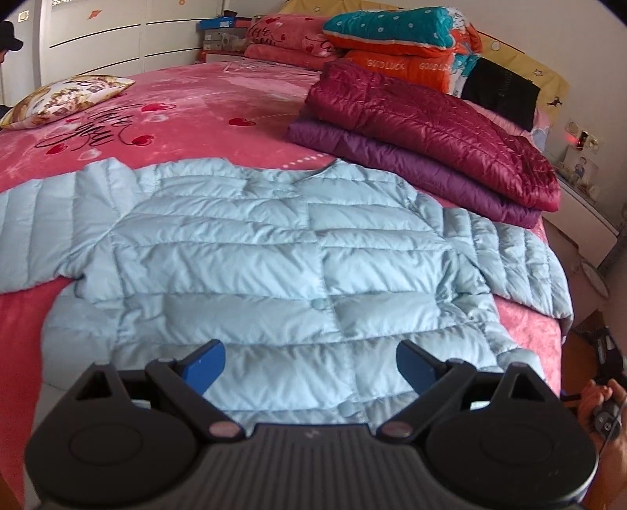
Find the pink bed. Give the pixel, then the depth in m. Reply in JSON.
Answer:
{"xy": [188, 113], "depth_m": 0.490}

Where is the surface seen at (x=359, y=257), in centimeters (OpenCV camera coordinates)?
(4.0, -1.4, 24.4)

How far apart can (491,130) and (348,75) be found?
28.5 cm

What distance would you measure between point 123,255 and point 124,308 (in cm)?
4.5

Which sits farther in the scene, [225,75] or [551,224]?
[551,224]

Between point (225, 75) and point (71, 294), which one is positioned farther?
point (225, 75)

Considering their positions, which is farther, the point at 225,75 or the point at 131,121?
the point at 225,75

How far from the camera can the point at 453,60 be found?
2.762 ft

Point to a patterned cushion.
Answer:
(67, 98)

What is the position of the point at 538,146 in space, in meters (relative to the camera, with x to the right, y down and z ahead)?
(0.979, -0.554, 0.885)

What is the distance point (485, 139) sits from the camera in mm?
381

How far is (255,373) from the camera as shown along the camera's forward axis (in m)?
0.168

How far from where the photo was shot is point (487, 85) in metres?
0.890

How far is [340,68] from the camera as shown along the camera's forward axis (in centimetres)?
39.6

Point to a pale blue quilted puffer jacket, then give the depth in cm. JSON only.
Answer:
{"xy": [282, 250], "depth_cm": 23.0}

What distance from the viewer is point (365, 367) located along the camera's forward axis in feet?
0.602

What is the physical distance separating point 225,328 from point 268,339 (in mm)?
29

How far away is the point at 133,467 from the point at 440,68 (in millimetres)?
1276

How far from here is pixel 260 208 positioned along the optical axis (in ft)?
0.858

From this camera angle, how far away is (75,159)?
327 mm
